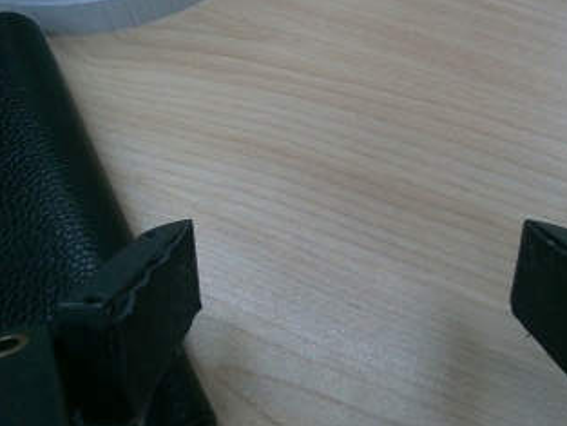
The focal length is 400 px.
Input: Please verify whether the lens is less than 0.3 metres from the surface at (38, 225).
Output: Yes.
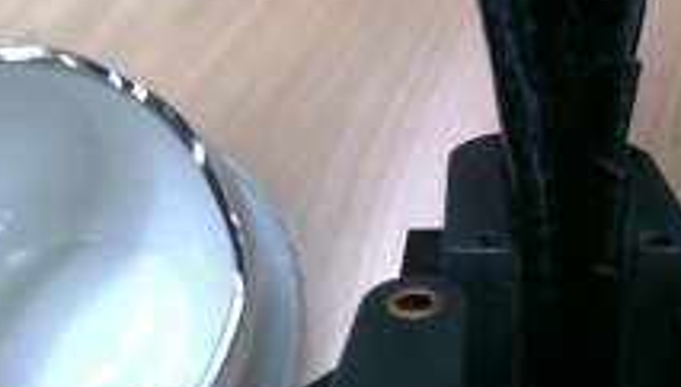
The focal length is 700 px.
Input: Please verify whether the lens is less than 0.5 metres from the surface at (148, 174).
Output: Yes.
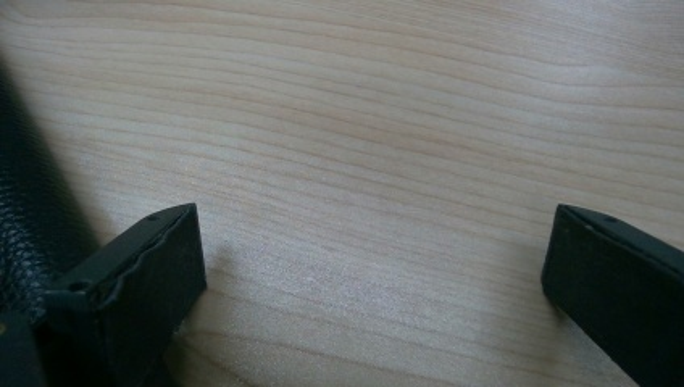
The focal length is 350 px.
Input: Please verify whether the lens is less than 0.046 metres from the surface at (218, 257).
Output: No.
